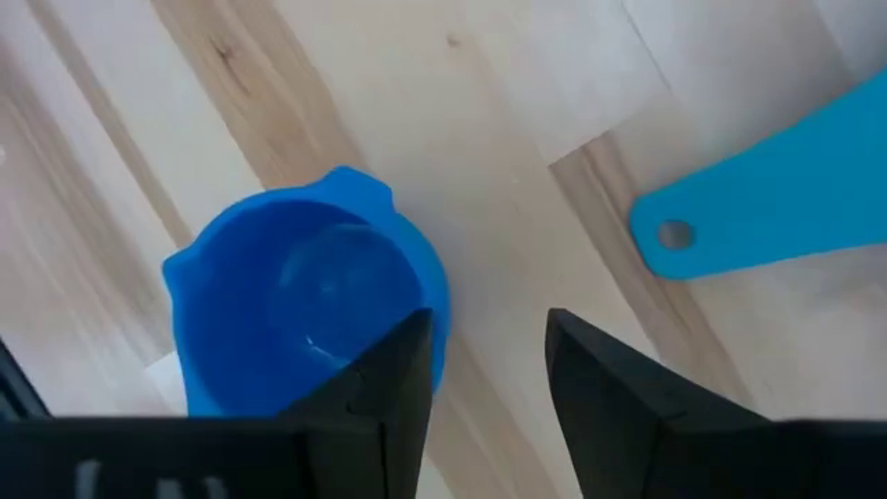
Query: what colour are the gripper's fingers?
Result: they're black.
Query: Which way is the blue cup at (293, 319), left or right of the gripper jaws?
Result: left
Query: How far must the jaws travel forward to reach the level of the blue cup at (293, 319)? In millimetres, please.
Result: 40
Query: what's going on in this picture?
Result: a gripper with two dark fingers is over a wooden surface, with a small round container on the left and a flat piece with a hole in its end on the right.
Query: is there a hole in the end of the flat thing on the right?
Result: yes, a small round one.
